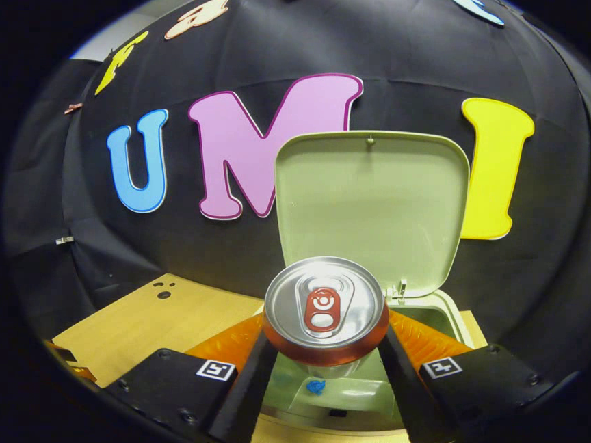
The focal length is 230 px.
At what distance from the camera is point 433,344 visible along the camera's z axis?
0.07 meters

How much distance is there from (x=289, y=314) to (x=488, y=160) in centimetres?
38.2

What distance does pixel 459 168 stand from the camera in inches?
5.79

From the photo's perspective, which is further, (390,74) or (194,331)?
(194,331)

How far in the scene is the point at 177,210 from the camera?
0.50 metres

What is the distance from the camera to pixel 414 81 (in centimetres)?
23.6

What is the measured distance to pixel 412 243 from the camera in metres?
0.18

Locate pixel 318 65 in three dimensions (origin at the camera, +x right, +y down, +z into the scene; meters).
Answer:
(0.026, -0.290, 0.273)

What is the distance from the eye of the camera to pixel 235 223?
1.503ft

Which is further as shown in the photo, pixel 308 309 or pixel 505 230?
pixel 505 230

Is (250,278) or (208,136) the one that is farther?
(250,278)

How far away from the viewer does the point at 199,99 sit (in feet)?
1.17

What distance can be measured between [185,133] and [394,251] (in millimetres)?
464

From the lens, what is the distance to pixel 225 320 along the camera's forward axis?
552mm

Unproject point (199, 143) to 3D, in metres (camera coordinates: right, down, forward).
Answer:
(-0.203, -0.180, 0.398)

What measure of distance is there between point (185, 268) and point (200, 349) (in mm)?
699

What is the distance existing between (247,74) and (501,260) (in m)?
0.66
